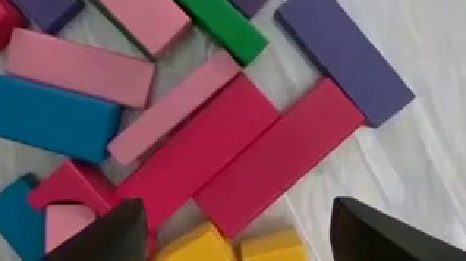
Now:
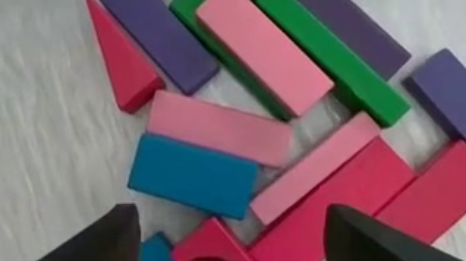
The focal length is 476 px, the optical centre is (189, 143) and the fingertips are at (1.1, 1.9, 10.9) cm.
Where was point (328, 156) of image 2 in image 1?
[188, 95]
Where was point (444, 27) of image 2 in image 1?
out of view
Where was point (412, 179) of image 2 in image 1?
[277, 118]
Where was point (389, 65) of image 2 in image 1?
out of view
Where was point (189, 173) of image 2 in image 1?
[44, 116]
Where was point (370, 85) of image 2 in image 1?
[228, 22]
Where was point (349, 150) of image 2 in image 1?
[208, 89]
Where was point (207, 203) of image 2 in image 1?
[65, 147]
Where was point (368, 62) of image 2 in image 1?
out of view
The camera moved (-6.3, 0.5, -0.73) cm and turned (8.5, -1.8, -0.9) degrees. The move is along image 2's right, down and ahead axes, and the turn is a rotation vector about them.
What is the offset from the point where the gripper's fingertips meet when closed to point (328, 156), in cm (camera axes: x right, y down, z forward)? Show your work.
Same point in image 1: (188, 95)
Lens distortion: small
Without the rotation = (188, 95) rotated by (-8.5, 1.8, 0.9) degrees = (203, 166)
Parallax in x = 203 - 328 = -125 px
Pixels from centre = 203 - 189 = 14 px
Depth = (focal length × move right - pixels from centre × move ahead) / parallax = (476 × (-6.3) - 14 × (-0.73)) / (-125) = (-2998.8 - (-10.22)) / (-125) = -2988.58 / (-125) = 23.9 cm
Right of the camera = (x - centre x) × depth / focal length = (328 - 189) × 23.9 / 476 = 7.0 cm
Down from the camera = (y - centre y) × depth / focal length = (156 - 143) × 23.9 / 476 = 0.7 cm
From the fingertips = (right, down, depth) - fingertips = (7.0, 0.7, 23.9) - (1.1, 1.9, 10.9) = (5.9, -1.2, 13.0) cm
Between the fingers? no
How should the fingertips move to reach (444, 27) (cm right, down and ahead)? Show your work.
Same point in image 1: out of view, so can't triangulate
Estimated depth ≈ 25.8 cm
Right of the camera ≈ 14.0 cm
Down from the camera ≈ -6.4 cm
From the fingertips = (right, down, depth) - fingertips = (14.0, -6.4, 25.8) - (1.1, 1.9, 10.9) = (12.9, -8.3, 14.9) cm
Between the fingers? no
